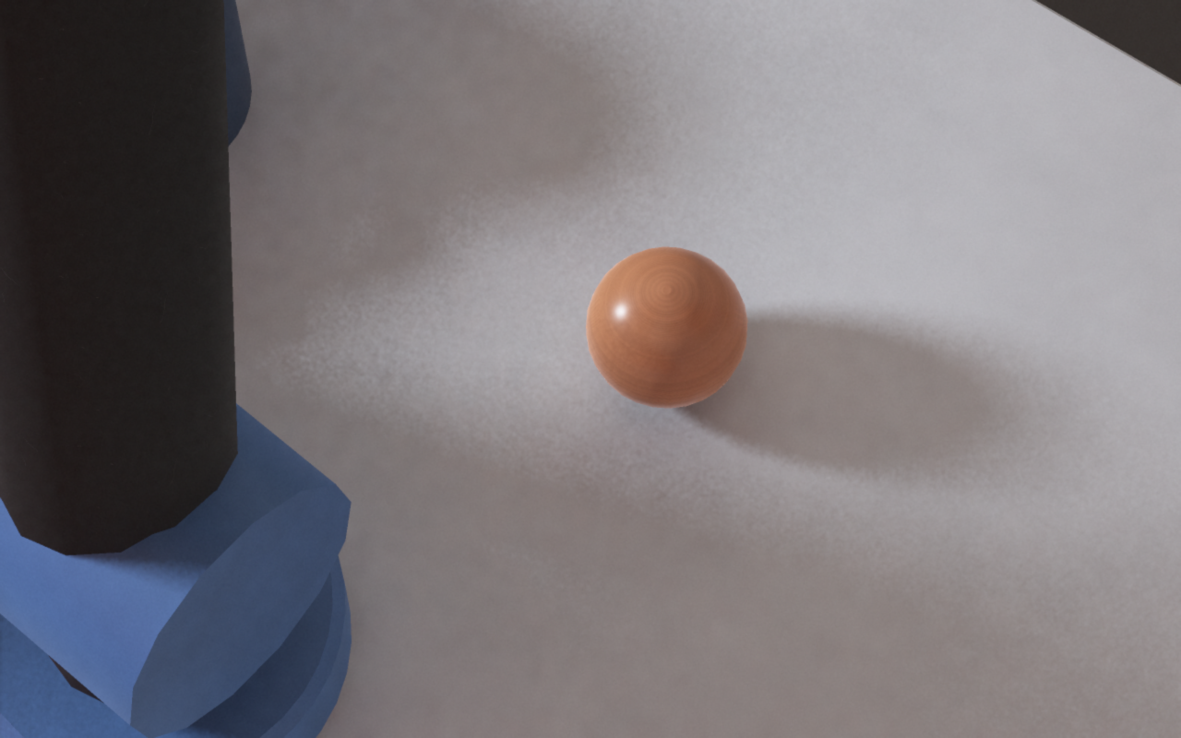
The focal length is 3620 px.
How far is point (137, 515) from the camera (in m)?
1.077
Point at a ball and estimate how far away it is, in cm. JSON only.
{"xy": [666, 327], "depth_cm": 124.1}
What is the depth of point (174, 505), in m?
1.080
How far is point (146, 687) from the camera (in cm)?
110.6
